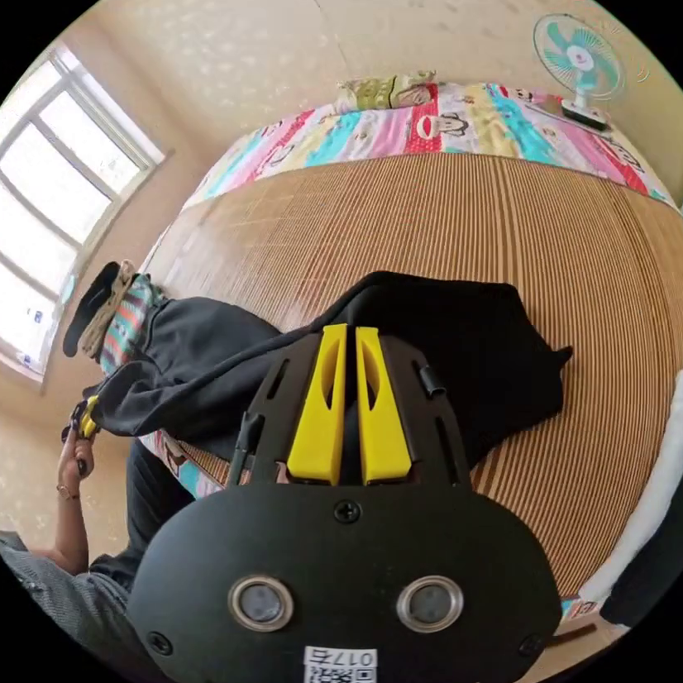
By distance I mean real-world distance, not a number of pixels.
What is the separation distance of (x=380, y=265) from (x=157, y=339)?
59.4cm

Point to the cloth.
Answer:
(462, 325)

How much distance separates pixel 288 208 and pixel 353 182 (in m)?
0.20

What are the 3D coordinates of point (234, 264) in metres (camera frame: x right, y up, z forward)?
(-0.298, 0.212, 0.582)

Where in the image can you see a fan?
(578, 60)

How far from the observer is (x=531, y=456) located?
0.711 ft

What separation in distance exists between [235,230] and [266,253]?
0.780 feet

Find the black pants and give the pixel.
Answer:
(214,341)

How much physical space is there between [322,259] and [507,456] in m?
0.47

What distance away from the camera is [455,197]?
15.45 inches

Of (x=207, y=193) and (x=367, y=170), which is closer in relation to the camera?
(x=367, y=170)

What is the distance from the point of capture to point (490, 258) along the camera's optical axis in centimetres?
32.7

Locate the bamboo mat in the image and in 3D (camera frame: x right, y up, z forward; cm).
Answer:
(479,217), at (26.4, 23.4, 35.9)

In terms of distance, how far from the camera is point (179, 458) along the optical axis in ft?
1.32

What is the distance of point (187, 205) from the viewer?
1.03 m

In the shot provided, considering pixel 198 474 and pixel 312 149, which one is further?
pixel 312 149

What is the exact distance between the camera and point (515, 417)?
22.9 cm

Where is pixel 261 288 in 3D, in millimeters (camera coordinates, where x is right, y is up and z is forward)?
(-182, 118, 501)

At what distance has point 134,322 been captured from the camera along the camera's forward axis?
550mm

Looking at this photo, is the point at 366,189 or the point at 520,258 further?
the point at 366,189

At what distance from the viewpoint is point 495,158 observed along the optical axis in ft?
1.28
